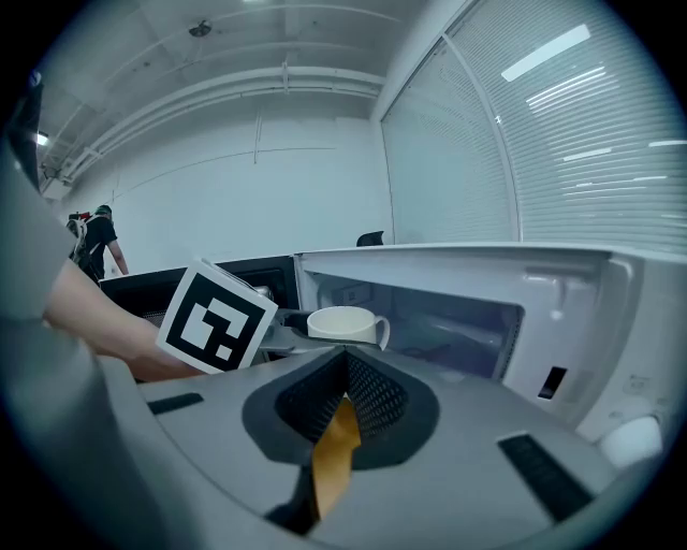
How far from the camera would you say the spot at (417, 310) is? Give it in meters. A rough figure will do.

~0.43m.

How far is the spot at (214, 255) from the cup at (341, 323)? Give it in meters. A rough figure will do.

~1.92m.

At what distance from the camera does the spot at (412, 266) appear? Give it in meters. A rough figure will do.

~0.12m.

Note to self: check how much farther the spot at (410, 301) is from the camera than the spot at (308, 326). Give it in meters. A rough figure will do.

~0.26m.

